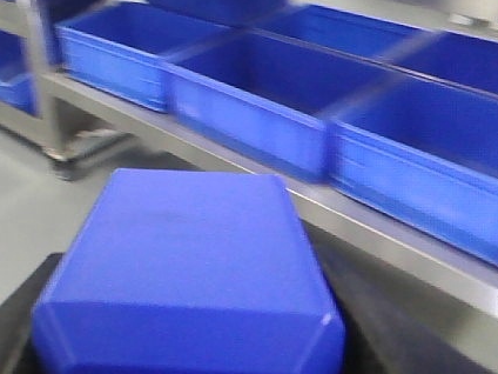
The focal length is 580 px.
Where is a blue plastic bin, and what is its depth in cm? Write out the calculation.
Position in the image: (188, 319)
Opposite edges: (35, 309), (336, 309)
Apparent span = 336 - 35 = 301 px
Physical span ~ 4.6 cm
Distance = focal length * physical span / apparent span = 580 * 4.6 / 301 = 8.9 cm
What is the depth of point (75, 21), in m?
1.78
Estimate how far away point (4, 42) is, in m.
2.41
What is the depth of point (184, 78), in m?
1.40
